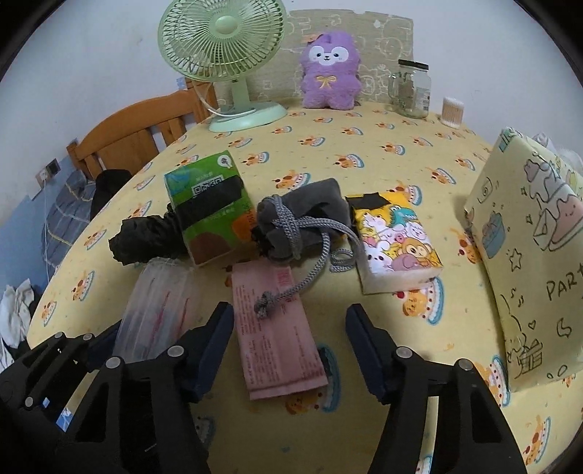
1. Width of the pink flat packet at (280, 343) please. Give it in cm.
Approx. 3.9 centimetres.
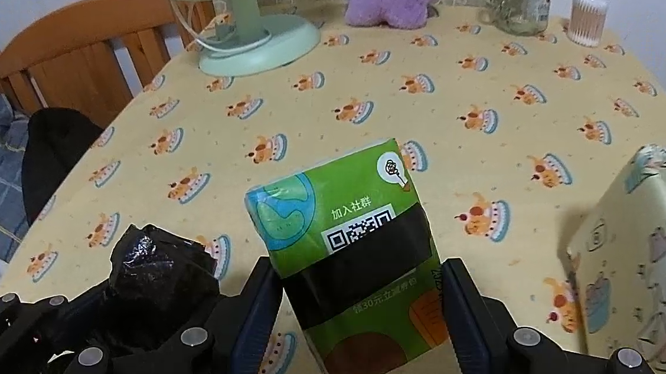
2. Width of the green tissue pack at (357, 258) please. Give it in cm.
Approx. 4.9 centimetres.
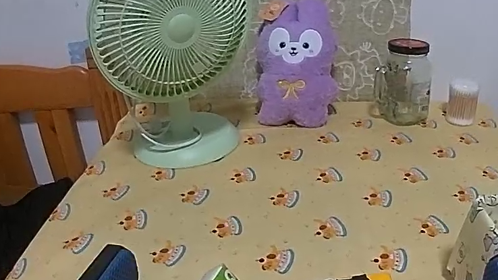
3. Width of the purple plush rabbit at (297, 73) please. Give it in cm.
Approx. 12.8 centimetres.
